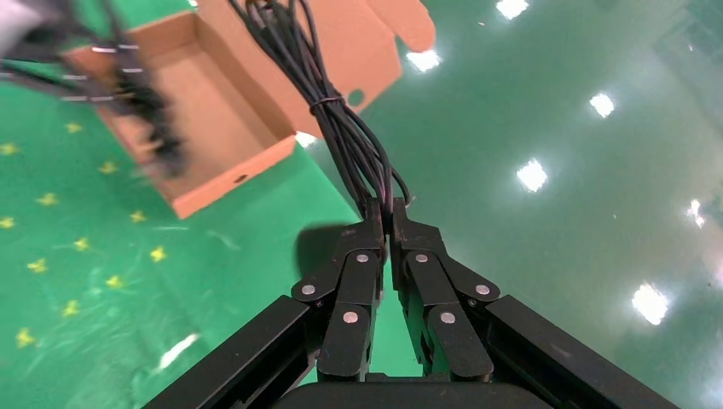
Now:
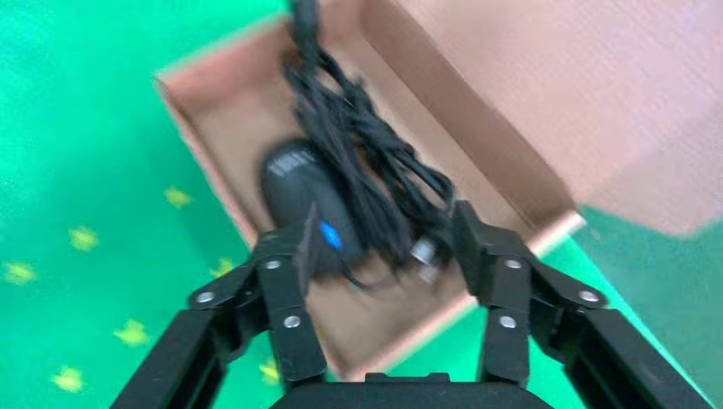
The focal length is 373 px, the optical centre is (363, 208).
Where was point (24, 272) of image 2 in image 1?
out of view
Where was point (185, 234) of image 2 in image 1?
[39, 116]
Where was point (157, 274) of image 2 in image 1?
[22, 138]
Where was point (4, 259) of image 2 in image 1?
out of view
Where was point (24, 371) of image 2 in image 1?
out of view
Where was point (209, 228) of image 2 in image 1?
[56, 113]
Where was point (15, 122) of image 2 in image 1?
out of view
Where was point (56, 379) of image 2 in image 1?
out of view
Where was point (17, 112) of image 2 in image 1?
out of view
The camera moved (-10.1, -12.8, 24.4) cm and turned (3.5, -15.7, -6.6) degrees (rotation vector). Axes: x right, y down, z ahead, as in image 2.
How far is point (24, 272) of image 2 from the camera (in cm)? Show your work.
Match in image 1: out of view, so can't triangulate
Depth by eye: about 23.4 cm
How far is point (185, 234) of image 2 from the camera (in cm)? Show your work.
Match in image 1: (39, 116)
Lens distortion: small
Corrected for the turn = (39, 116) rotated by (-3.5, 15.7, 6.6) degrees = (198, 128)
Parallax in y = 128 - 234 = -106 px
Pixels from centre = 128 - 208 = -80 px
Depth = (focal length * move down - pixels from centre * move ahead) / parallax = (373 * (-12.8) - (-80) * 24.4) / (-106) = (-4774.4 - (-1952)) / (-106) = -2822.4 / (-106) = 26.6 cm
